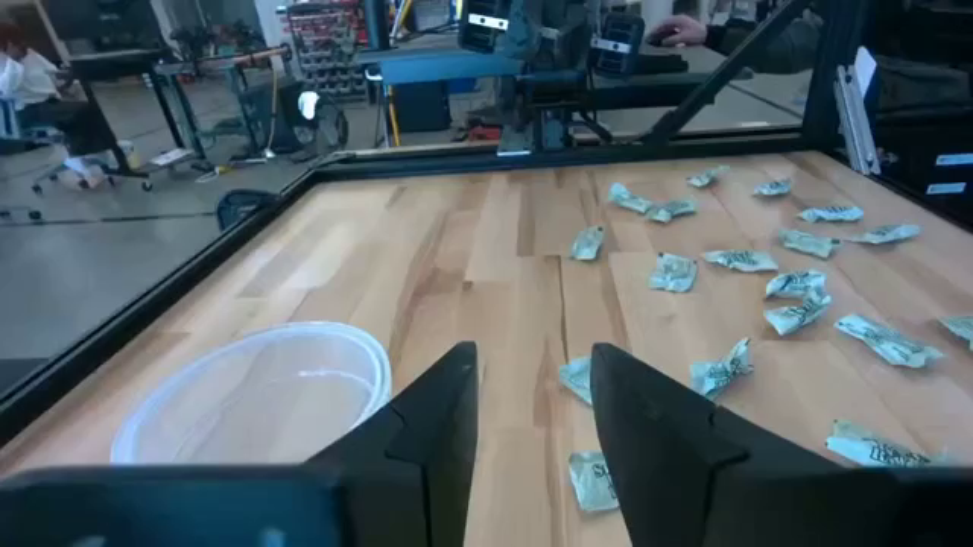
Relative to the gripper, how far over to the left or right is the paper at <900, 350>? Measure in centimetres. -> right: 20.1 centimeters
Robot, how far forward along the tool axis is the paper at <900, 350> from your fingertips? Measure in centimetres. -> 12.8 centimeters
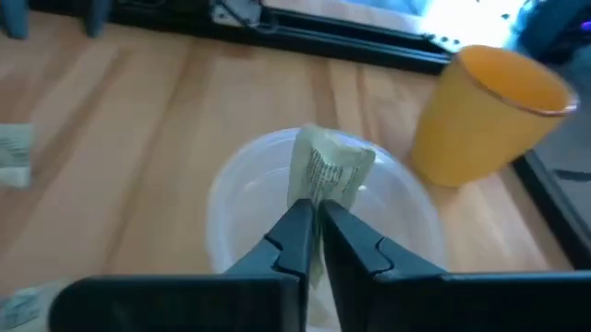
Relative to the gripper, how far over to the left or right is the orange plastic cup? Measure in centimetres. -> right: 12.3 centimeters
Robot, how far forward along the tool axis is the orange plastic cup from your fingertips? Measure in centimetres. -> 9.8 centimeters
